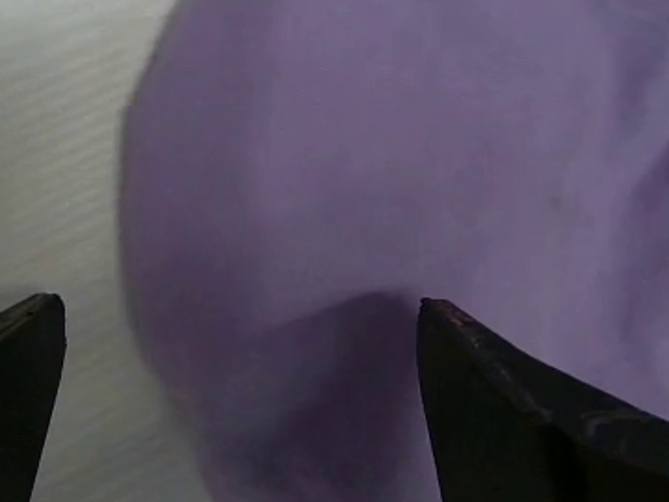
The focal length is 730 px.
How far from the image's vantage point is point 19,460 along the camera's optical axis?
0.403 ft

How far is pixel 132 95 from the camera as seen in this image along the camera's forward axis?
6.06 inches

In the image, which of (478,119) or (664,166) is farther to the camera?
(664,166)

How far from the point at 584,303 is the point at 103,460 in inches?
5.20

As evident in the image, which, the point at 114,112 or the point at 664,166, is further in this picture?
the point at 664,166

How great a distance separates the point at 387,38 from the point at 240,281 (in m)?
0.059

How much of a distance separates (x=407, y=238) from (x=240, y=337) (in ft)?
0.141

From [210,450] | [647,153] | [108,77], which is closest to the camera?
[108,77]

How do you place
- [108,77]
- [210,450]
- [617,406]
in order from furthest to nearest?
1. [210,450]
2. [108,77]
3. [617,406]

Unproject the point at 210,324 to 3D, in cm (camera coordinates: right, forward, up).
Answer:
(-2.8, 16.1, -1.6)

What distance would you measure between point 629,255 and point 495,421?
119mm

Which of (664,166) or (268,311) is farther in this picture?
(664,166)

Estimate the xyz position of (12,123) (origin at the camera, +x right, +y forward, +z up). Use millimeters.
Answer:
(-66, 143, 26)

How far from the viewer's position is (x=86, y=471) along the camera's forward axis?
175 mm

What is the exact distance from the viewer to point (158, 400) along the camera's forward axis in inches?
7.09

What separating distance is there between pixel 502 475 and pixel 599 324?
11.8 cm

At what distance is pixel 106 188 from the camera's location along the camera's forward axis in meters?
0.157

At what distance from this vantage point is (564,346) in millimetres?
202

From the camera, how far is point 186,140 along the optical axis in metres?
0.151

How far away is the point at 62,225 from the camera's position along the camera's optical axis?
0.506 feet

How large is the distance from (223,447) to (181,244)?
0.165 feet

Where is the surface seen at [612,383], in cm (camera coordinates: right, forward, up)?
(7.7, 21.2, -3.7)

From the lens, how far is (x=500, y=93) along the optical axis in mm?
167
